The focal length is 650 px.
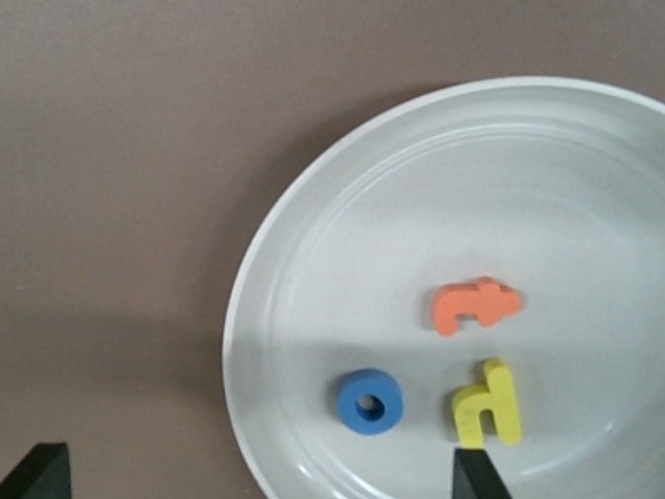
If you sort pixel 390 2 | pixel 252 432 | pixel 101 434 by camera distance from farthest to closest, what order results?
pixel 101 434
pixel 252 432
pixel 390 2

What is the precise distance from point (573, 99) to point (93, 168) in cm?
16.7

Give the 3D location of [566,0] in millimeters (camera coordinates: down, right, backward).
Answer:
(-83, 78, -216)

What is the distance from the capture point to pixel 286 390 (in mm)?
245

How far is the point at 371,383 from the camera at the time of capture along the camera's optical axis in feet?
0.800

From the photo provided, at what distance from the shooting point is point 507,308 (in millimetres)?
236

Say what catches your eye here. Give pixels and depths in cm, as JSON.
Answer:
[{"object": "beige plate", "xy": [608, 207], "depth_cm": 23.0}]

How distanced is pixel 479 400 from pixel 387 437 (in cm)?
3.9

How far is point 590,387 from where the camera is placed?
0.250 meters

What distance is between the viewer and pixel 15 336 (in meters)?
0.254

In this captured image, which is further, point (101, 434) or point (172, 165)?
point (101, 434)

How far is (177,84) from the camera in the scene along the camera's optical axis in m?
0.225

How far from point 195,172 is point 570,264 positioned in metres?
0.139

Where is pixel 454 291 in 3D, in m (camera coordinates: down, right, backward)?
(0.015, 0.044, -0.235)

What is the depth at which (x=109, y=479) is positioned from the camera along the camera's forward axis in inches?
10.70

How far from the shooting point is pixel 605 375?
249mm

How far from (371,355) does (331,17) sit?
12.3 centimetres

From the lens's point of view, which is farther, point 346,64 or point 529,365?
point 529,365
